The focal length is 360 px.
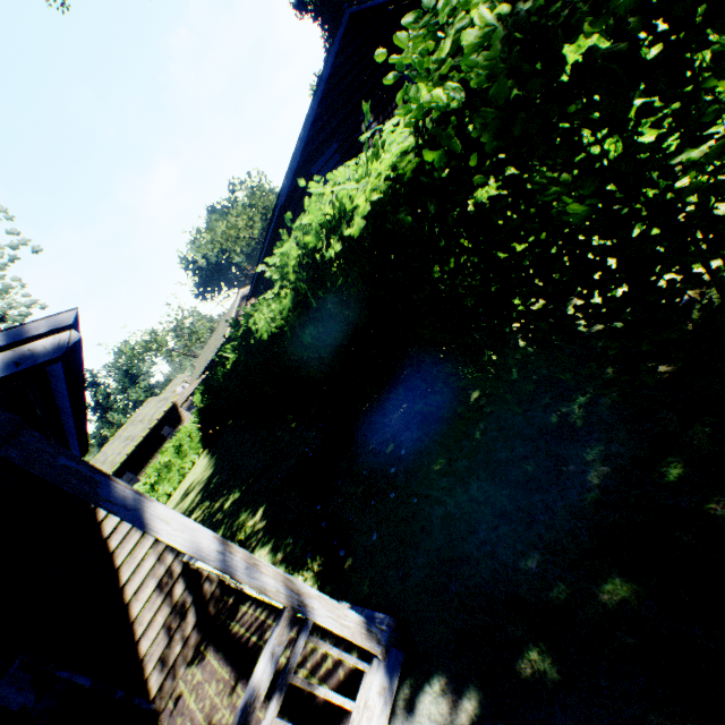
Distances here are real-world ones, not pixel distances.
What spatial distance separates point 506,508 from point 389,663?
5.38 feet

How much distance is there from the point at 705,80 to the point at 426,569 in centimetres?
391

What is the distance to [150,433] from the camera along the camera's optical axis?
34.2 meters

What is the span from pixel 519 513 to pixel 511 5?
132 inches

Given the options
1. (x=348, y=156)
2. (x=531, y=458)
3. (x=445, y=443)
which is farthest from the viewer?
(x=348, y=156)

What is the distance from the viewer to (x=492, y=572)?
3041 mm

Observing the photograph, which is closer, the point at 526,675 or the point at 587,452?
the point at 526,675

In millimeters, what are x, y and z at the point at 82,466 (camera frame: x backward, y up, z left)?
(-2406, -688, 1861)

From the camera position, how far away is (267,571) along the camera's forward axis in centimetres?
282

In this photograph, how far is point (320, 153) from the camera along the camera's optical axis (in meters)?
11.4

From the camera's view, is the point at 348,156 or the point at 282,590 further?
the point at 348,156

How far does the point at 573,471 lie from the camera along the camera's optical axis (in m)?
3.05

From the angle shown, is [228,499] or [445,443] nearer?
[445,443]

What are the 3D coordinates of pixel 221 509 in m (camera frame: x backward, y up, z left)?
(-11.72, -4.74, 4.56)

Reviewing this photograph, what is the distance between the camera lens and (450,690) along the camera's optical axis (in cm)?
270

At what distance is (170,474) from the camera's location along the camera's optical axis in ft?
82.0

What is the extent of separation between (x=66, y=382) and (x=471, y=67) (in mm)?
3013

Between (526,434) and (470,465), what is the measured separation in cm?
76

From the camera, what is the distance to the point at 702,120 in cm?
150

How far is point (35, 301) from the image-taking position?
18297 mm

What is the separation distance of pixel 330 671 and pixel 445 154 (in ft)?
15.0

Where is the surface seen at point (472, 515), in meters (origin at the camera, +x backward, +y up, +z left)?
(-3.58, -1.52, -1.09)

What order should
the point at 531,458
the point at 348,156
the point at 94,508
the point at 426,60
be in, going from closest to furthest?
1. the point at 426,60
2. the point at 531,458
3. the point at 94,508
4. the point at 348,156
